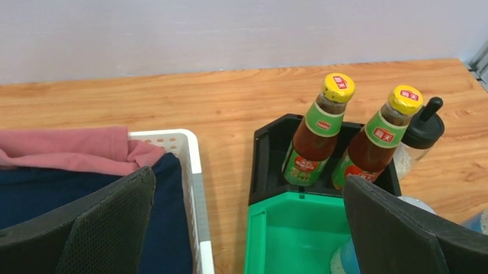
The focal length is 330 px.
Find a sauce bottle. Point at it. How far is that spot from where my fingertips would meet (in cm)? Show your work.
Where the fingertips would meet: at (250, 179), depth ≈ 14.9 cm
Sauce bottle: at (312, 145), depth ≈ 38.2 cm
Ahead = object depth − fingertip depth = 38.2 − 14.9 = 23.3 cm
Right of the fingertips ≈ 7.0 cm
Down from the fingertips ≈ -1.0 cm
Distance = √(ahead² + right² + down²) = √(23.3² + 7.0² + (-1.0)²) = 24.3 cm
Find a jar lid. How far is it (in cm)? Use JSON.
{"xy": [425, 131], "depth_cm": 42.2}
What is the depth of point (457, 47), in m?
0.693
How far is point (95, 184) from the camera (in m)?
0.368
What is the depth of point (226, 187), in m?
0.460
